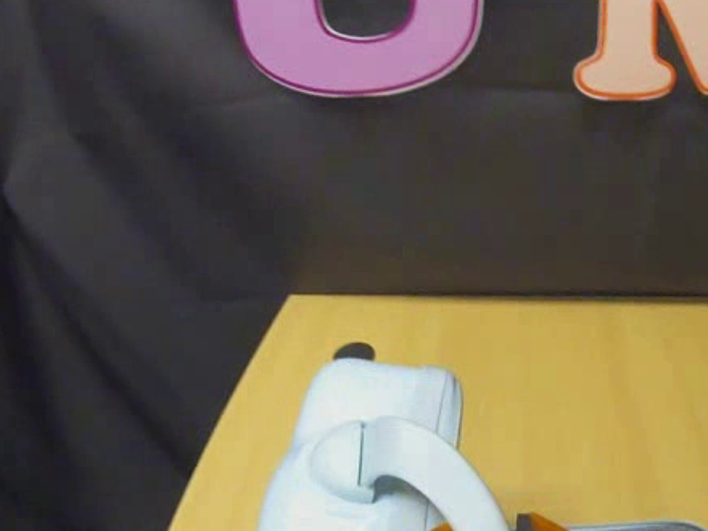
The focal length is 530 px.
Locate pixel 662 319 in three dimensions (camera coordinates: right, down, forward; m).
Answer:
(0.316, 0.061, 0.460)

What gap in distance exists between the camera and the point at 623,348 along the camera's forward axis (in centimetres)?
43.5

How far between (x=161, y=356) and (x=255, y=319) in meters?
0.213

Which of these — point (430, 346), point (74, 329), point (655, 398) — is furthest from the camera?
point (74, 329)

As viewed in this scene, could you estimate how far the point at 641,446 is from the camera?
328 millimetres

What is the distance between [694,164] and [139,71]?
1.727ft

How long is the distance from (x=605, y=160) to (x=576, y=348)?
0.668 feet

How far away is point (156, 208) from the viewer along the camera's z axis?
54.9cm

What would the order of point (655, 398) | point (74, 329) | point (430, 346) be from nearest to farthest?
1. point (655, 398)
2. point (430, 346)
3. point (74, 329)

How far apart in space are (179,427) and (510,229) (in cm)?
70.4

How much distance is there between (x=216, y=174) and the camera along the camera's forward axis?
0.503 m

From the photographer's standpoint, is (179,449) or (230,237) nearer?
(230,237)

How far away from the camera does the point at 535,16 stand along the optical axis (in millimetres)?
330

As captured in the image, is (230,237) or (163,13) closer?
(163,13)

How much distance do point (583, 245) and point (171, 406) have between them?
0.708m

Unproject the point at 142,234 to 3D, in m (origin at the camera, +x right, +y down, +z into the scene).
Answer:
(-0.256, -0.046, 0.579)

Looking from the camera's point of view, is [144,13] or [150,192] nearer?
[144,13]

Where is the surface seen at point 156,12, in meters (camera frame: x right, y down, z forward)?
(-0.198, -0.258, 0.394)

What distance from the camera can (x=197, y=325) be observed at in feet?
2.169

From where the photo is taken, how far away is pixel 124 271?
0.627 meters

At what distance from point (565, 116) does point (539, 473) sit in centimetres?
32.3

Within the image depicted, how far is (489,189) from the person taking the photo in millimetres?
447

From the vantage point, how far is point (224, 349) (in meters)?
0.676
